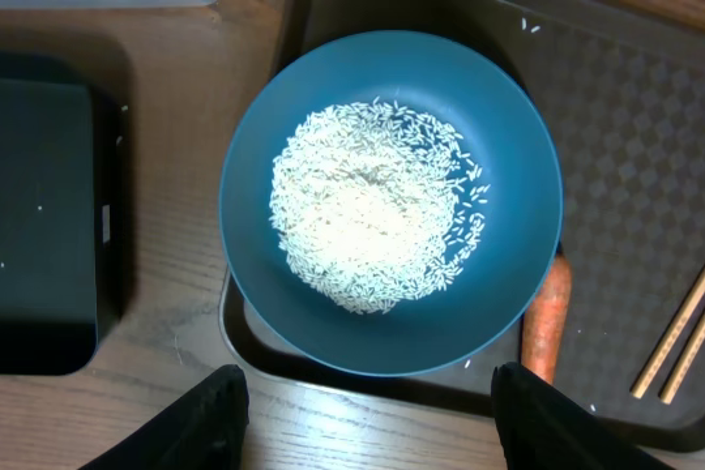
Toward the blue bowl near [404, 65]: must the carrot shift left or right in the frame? left
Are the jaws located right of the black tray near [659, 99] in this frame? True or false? false
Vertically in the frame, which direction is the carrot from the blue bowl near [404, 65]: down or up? down
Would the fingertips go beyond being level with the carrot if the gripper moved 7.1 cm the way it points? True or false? false
